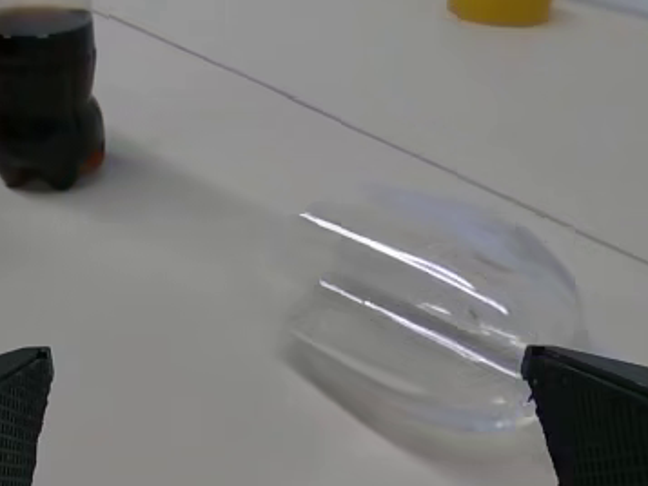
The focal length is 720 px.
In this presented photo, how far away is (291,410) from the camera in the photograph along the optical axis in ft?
0.799

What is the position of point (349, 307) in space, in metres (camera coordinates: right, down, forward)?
(0.010, 0.026, 0.288)

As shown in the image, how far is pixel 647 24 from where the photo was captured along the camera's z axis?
2.209ft

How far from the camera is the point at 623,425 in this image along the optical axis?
84 mm

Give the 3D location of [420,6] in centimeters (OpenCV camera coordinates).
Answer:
(8.6, -21.5, 69.1)

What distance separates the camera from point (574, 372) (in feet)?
0.312

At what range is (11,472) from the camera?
0.079 metres

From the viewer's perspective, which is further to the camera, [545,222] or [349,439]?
[545,222]

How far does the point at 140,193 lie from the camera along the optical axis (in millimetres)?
361

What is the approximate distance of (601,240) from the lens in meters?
0.356

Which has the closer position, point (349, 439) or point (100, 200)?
point (349, 439)

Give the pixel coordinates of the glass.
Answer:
(443, 321)

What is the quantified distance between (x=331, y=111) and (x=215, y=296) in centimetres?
21.2

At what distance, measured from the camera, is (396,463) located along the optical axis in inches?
9.04

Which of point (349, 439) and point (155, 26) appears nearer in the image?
point (349, 439)

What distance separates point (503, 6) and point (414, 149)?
0.882 ft

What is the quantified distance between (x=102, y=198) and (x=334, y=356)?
0.159m

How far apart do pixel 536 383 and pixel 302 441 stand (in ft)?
0.462
